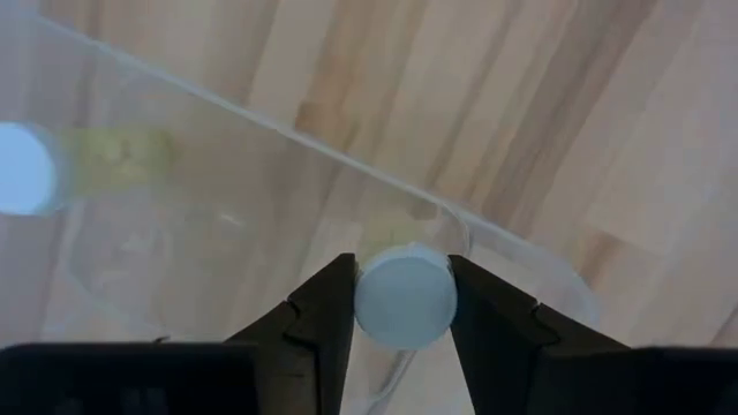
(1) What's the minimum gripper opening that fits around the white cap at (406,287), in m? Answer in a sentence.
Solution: The width across the white cap at (406,287) works out to 0.025 m.
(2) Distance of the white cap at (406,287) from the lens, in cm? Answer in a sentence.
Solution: The distance from the camera to the white cap at (406,287) is 9.1 cm.
